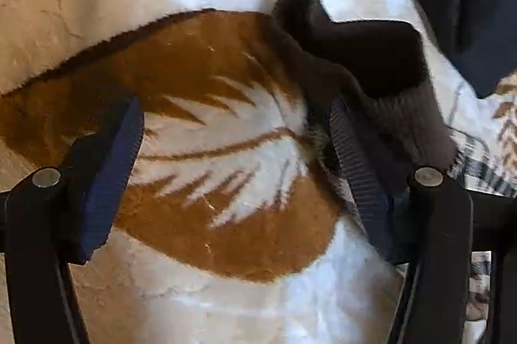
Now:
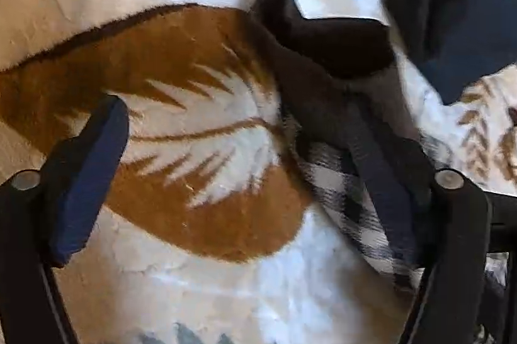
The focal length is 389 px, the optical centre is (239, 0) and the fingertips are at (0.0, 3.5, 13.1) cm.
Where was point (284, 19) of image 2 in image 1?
[307, 22]
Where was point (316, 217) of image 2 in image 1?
[346, 228]
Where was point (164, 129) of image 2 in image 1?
[182, 147]
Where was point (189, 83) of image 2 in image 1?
[208, 97]
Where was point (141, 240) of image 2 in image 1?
[160, 263]
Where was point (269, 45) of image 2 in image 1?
[291, 50]
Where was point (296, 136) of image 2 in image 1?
[324, 147]
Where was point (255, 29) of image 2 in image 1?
[277, 34]
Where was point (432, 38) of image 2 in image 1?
[464, 32]
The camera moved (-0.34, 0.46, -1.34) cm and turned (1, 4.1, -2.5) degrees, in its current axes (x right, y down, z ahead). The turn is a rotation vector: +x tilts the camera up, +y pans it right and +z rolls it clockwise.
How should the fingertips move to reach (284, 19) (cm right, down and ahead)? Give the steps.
Match in image 1: (307, 22)
Lens distortion: too large to triangulate
Estimated depth ≈ 18.3 cm
Right of the camera = (x − centre x) × depth / focal length = (284 − 239) × 18.3 / 389 = 2.1 cm
Down from the camera = (y − centre y) × depth / focal length = (19 − 0) × 18.3 / 389 = 0.9 cm
From the fingertips = (right, down, depth) − fingertips = (2.1, 0.9, 18.3) − (0.0, 3.5, 13.1) = (2.1, -2.6, 5.2) cm
Would closing now pinch that exact spot? no
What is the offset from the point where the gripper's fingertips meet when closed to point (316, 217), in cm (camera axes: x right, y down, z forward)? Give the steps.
Match in image 1: (346, 228)
Lens distortion: too large to triangulate
Estimated depth ≈ 18.1 cm
Right of the camera ≈ 4.1 cm
Down from the camera ≈ 11.6 cm
From the fingertips = (right, down, depth) − fingertips = (4.1, 11.6, 18.1) − (0.0, 3.5, 13.1) = (4.1, 8.1, 5.0) cm
Would closing now pinch that exact spot? no
